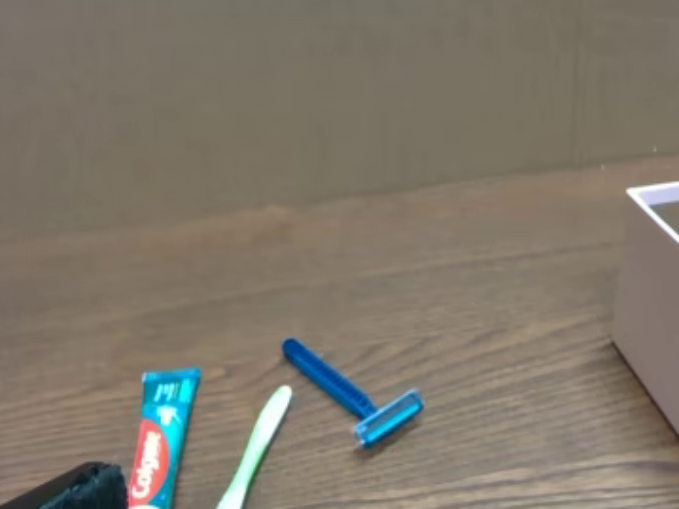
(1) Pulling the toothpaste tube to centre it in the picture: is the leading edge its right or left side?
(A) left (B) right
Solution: B
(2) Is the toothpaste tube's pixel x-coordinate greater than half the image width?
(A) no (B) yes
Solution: A
